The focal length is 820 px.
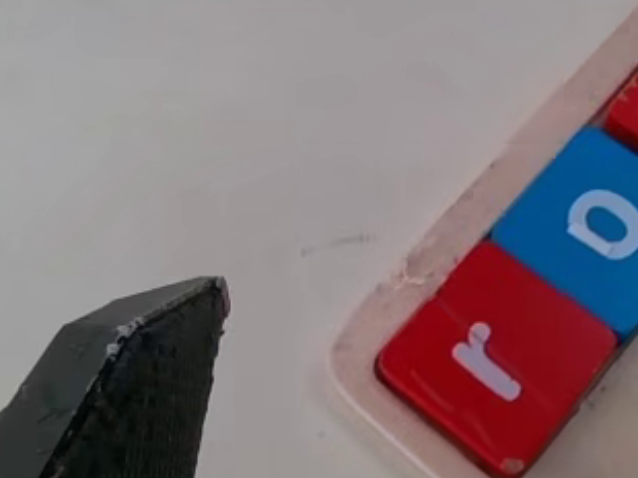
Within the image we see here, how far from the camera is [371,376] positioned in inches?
5.73

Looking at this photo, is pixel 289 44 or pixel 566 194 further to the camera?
pixel 289 44

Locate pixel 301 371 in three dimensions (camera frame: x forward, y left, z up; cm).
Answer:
(15.4, 0.3, -2.5)

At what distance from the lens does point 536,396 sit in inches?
5.34

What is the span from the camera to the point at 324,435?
148mm

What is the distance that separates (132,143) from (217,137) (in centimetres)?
1.8

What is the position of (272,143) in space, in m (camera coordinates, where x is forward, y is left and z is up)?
(0.174, 0.009, 0.020)

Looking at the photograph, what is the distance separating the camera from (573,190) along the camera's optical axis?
150 mm

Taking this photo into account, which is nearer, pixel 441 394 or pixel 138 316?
pixel 138 316

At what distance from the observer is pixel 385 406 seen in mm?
143

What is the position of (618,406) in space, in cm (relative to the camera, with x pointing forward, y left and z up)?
(13.7, -5.3, -3.0)

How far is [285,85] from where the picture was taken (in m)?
0.180

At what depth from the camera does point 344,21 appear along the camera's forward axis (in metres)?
0.185

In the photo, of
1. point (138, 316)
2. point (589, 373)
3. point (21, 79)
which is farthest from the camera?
point (21, 79)

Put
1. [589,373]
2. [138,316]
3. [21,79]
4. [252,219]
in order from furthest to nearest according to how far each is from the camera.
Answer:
[21,79] > [252,219] > [589,373] > [138,316]

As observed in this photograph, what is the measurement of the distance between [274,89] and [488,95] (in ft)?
0.152

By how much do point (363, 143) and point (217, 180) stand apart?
31 mm

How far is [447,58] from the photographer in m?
0.177

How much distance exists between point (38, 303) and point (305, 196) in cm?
5.6

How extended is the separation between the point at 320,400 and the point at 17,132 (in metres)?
0.089

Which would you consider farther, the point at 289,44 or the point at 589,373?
the point at 289,44

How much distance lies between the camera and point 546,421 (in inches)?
5.26

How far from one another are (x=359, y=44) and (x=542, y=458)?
0.098 m
